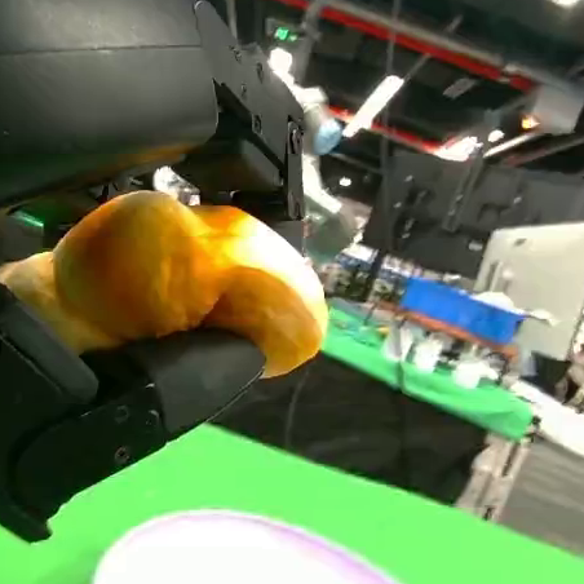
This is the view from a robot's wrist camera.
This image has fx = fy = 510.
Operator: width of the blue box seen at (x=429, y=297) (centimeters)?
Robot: Somewhere near 7.2 centimeters.
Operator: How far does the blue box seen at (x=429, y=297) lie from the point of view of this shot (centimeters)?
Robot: I'd estimate 108.4 centimeters.
